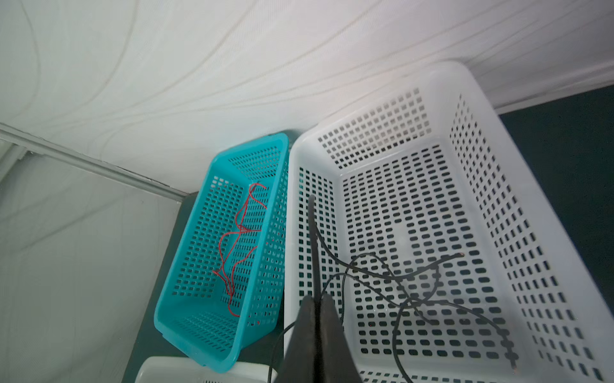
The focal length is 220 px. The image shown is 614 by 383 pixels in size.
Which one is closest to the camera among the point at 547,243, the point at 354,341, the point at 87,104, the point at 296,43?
the point at 547,243

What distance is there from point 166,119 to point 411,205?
1.545 ft

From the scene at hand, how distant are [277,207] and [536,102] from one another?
0.393 meters

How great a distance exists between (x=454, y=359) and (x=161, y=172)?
79.0 centimetres

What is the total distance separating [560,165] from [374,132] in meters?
0.219

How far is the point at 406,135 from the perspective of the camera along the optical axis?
1.116 feet

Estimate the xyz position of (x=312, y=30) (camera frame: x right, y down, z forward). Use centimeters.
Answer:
(-0.6, -16.8, 24.9)

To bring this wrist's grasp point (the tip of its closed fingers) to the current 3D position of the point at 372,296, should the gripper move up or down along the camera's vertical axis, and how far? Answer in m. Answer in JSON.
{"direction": "down", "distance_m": 0.099}

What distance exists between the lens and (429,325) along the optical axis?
0.844 ft

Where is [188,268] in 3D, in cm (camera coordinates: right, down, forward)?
(-27.5, 16.7, 45.4)

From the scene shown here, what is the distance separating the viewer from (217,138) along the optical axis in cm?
46.6

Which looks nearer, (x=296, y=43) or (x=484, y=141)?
(x=484, y=141)

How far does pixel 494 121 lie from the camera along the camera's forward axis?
205 mm

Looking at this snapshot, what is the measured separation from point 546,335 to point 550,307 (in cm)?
3.1

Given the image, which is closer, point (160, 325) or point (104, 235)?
point (160, 325)

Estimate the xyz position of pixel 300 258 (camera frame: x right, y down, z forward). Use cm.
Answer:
(-2.4, 9.7, 30.0)

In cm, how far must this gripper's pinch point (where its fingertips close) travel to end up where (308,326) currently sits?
2.5

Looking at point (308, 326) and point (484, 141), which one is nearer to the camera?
point (308, 326)

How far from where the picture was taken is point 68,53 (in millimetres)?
304

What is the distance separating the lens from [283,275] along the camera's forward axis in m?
0.378

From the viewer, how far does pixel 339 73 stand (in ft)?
0.971

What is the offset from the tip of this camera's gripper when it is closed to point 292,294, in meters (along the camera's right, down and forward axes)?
(-0.030, 0.077, 0.170)

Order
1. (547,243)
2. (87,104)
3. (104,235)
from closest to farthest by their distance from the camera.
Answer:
1. (547,243)
2. (87,104)
3. (104,235)

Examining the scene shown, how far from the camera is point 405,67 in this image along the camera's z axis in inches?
11.03

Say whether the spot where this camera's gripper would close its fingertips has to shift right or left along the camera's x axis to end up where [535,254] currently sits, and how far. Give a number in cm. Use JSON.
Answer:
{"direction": "right", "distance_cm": 17.9}

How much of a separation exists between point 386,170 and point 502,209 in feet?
0.569

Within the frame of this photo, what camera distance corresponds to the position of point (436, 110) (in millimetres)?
303
